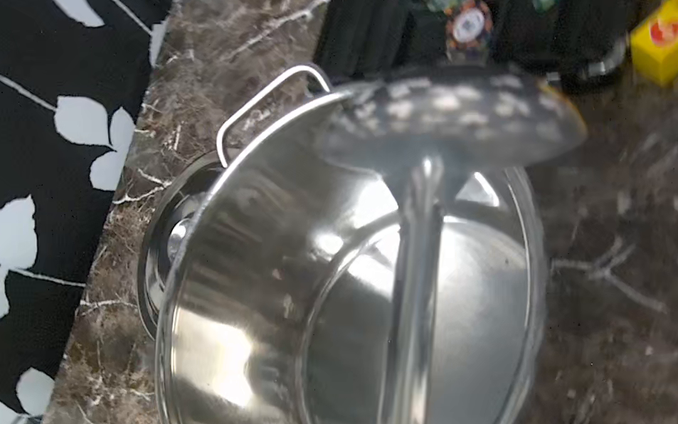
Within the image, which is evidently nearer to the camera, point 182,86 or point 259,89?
point 259,89

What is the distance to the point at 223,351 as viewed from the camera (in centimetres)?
36.6

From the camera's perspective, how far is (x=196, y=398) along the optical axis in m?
0.332

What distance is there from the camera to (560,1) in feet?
1.405

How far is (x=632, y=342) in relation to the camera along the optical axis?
0.325m

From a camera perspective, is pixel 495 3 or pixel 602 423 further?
pixel 495 3

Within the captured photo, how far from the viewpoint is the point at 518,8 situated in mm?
455

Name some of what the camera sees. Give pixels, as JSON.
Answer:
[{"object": "spoon", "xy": [408, 351]}]

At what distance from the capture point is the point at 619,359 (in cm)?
32.5

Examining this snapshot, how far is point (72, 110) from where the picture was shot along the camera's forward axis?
768mm

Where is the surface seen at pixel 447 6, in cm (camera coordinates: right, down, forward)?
(9.5, -16.6, 48.1)

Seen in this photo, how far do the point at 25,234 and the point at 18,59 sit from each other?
0.234m

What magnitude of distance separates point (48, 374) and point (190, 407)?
1.827 ft

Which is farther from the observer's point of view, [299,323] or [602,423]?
[299,323]

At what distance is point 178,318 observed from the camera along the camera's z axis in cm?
33.9

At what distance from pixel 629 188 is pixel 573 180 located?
0.124 feet

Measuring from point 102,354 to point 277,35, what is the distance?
0.480 metres

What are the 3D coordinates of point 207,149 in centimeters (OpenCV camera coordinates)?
(-18.3, -7.6, 66.9)
